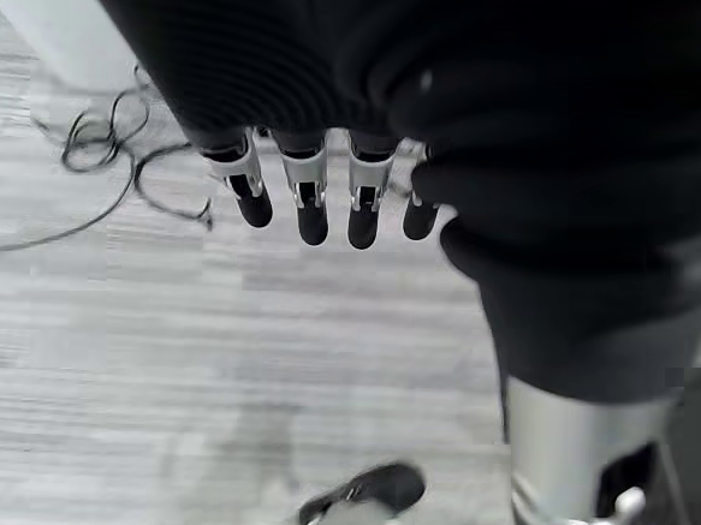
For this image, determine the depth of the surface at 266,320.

0.604 metres

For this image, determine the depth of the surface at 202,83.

0.067 metres

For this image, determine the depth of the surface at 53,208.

0.677 metres

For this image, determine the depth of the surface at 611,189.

0.047 metres

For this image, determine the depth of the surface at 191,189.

0.711 metres

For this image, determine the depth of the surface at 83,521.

0.463 metres

